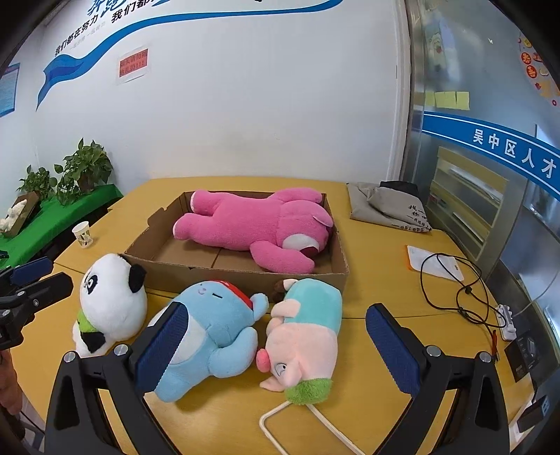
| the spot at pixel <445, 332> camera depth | 30 centimeters. |
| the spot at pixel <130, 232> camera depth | 57 centimeters. |
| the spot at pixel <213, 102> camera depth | 82 centimeters. |
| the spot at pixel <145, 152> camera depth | 97 centimeters. |
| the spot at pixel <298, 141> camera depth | 91 centimeters. |
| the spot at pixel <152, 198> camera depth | 81 centimeters. |
